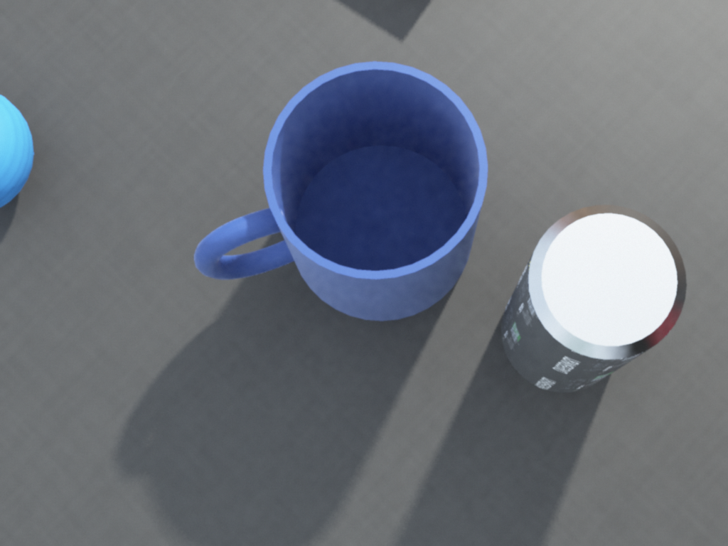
What is the depth value of the can at pixel (x=593, y=298)? Around 42.1 cm
please estimate depth for the mug at pixel (x=365, y=193) Around 56.3 cm
Estimate the camera's range to the surface at (x=650, y=99). Around 57.1 cm
please estimate depth for the surface at (x=291, y=92) Around 57.7 cm
Has the surface at (x=611, y=348) got more than 20 cm of space between it and the camera? Yes or no? Yes
How much distance separates the camera from the surface at (x=714, y=511)? Around 53.7 cm
Check whether the distance from the camera to the surface at (x=719, y=360) is below 30 cm. Yes or no? No
What is the depth value of the surface at (x=589, y=507)? Around 53.9 cm
